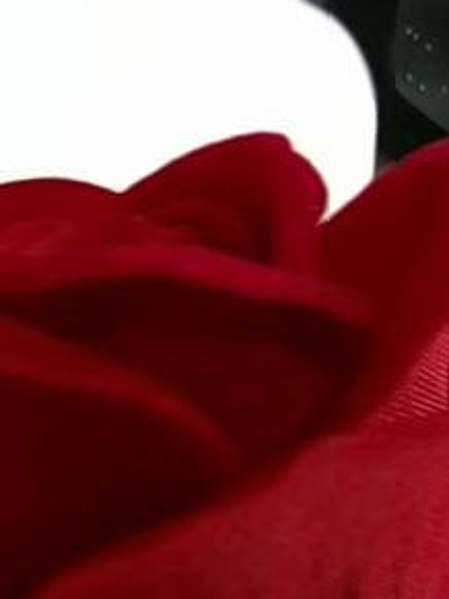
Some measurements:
the surface at (19, 56) z distance from camera: 31.2 centimeters
the surface at (42, 1) camera range: 32.1 centimeters
straight-line distance the surface at (91, 136) to the surface at (373, 9): 133.3 centimeters
range to the surface at (108, 141): 33.8 centimeters
viewer distance to the surface at (373, 9): 154.1 centimeters
depth to the surface at (433, 42): 156.0 centimeters
the surface at (91, 136) range from camera: 33.2 centimeters
